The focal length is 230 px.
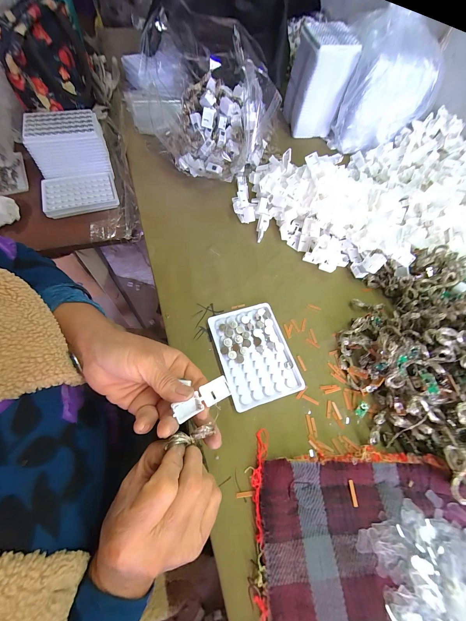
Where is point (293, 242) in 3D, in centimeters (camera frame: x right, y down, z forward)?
(10.7, -12.1, 40.8)

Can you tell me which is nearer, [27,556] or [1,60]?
[27,556]

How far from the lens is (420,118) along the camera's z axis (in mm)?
485

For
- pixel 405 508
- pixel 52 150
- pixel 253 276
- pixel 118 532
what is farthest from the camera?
pixel 52 150

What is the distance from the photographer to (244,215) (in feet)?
1.359

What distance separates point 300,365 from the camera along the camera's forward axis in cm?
31.5

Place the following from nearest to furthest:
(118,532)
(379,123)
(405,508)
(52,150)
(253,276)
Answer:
1. (118,532)
2. (405,508)
3. (253,276)
4. (52,150)
5. (379,123)

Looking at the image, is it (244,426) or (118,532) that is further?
(244,426)

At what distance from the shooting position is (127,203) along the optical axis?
47.7 cm

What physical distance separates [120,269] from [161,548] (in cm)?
109.3

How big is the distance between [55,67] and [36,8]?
7.7 centimetres

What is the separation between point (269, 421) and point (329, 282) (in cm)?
24.3

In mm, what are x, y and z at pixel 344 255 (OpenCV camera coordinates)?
(193, -95, 400)

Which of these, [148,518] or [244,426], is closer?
[148,518]

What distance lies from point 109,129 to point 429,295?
73.3 cm

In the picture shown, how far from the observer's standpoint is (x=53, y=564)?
0.529ft

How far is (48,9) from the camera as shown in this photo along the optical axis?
0.447m

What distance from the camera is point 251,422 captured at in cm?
27.5

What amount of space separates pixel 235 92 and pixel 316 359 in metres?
0.512

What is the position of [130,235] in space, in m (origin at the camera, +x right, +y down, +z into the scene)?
(-0.195, -0.143, 0.438)

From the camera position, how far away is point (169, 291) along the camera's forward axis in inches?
13.79

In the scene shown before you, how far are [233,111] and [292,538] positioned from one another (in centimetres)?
60.5

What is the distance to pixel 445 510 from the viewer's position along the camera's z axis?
0.767 ft
